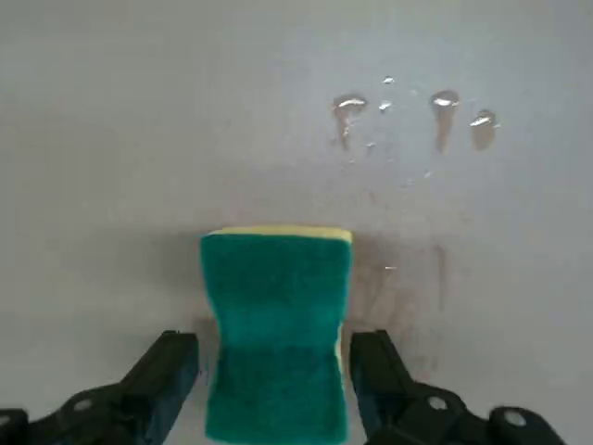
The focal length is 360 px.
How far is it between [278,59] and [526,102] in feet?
0.390

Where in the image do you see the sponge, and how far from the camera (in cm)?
(279, 324), 15.7 cm

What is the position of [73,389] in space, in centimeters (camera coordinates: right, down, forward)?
(-13.2, 9.6, 20.8)

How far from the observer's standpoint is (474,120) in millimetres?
169

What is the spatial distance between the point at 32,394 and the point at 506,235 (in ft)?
0.914

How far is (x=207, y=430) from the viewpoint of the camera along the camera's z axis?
16.8cm

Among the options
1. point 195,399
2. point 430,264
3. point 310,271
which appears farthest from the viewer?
point 195,399

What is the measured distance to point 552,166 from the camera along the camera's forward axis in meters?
0.168

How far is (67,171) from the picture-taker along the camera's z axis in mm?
191

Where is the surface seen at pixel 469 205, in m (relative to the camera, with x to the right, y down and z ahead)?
(0.083, -0.010, 0.174)

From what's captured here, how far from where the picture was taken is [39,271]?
20.0 cm

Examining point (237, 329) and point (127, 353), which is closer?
point (237, 329)

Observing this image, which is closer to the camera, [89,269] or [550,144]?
[550,144]

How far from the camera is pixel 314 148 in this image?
6.99 inches

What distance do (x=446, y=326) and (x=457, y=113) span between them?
10.6 cm

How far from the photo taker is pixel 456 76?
0.167 metres

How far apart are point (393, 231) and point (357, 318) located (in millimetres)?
49

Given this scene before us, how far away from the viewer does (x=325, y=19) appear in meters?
0.169
